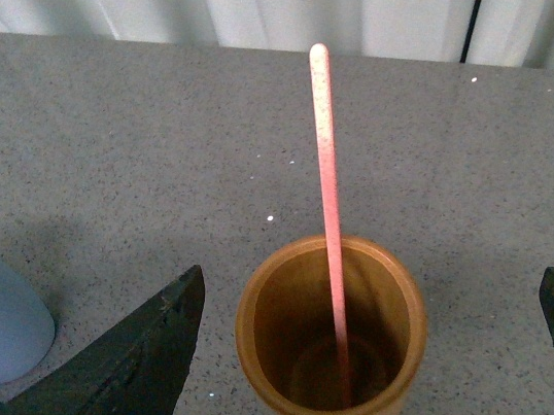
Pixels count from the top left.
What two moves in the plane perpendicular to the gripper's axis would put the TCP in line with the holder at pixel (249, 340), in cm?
left by 4.1 cm; down by 7.2 cm
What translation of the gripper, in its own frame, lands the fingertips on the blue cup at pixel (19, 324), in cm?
left by 20.6 cm; down by 13.6 cm; forward by 10.3 cm
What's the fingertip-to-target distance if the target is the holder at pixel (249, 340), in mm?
92 mm
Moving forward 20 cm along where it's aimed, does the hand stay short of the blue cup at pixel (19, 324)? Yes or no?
no
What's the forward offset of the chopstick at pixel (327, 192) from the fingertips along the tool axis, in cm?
7.3 cm
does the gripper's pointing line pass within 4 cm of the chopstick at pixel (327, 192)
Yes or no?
yes
